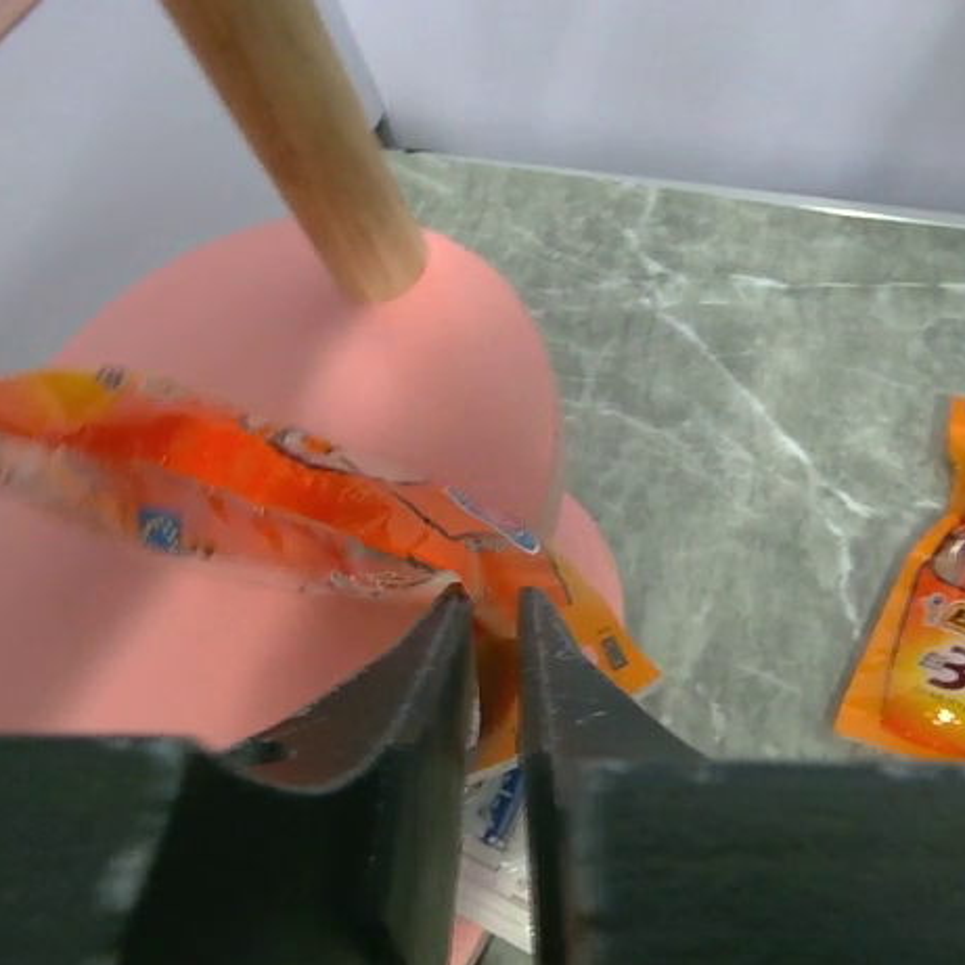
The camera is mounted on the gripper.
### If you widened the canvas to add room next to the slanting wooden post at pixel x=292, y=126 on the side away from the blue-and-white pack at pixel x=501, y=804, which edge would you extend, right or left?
left

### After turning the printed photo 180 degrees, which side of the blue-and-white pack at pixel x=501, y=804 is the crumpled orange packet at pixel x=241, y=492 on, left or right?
right

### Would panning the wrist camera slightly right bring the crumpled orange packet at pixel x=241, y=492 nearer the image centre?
no

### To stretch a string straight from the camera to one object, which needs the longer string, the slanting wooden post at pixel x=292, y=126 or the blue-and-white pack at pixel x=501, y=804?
the blue-and-white pack

